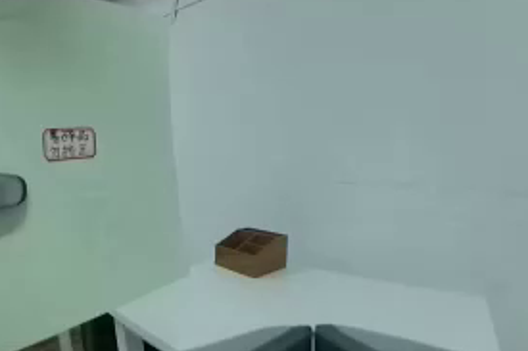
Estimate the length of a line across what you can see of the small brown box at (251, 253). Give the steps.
True size ≈ 24.0 cm
Endpoints: (216, 253), (287, 253)
Apparent size = 287 − 216 = 71 px
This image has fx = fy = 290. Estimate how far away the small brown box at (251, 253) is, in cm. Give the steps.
Depth = focal length × true size ÷ apparent size = 290 × 24.0 ÷ 71 = 98.0 cm
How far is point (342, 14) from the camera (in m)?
1.156
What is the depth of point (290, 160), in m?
1.268
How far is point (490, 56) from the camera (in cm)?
89.9
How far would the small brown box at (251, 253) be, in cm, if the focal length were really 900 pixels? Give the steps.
Depth = focal length × true size ÷ apparent size = 900 × 24.0 ÷ 71 = 304.2 cm
